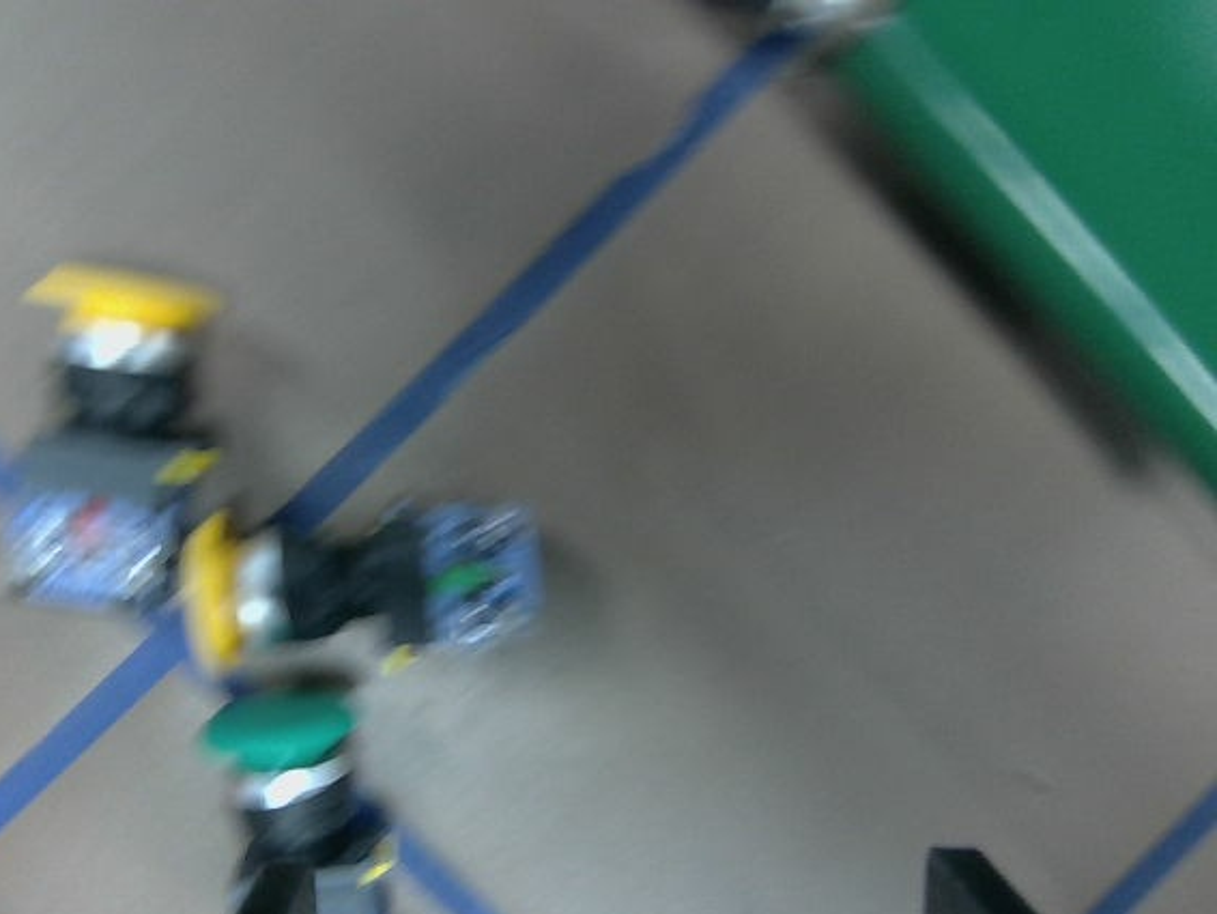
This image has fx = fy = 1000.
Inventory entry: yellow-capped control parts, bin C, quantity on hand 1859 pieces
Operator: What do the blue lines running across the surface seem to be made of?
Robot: Blue tape
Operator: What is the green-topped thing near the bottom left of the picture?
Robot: An industrial push button
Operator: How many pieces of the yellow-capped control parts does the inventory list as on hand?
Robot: The inventory lists 1859 pieces on hand.
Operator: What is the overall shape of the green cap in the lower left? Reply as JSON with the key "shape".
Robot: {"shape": "round"}
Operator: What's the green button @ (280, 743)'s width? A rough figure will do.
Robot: 2 centimetres
